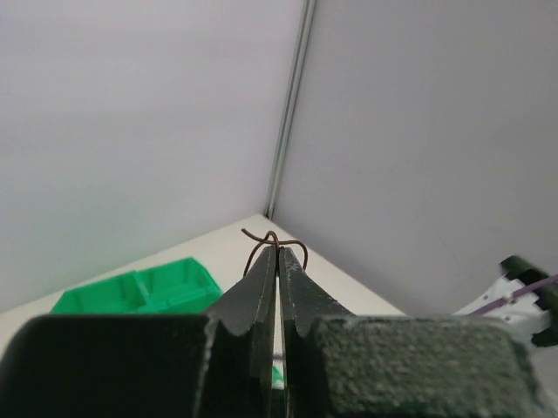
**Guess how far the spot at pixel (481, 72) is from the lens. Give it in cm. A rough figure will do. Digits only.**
70

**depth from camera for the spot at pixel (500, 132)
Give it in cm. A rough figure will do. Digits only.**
71

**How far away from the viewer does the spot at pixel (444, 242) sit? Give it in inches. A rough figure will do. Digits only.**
34

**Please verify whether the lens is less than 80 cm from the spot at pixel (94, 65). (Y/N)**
Y

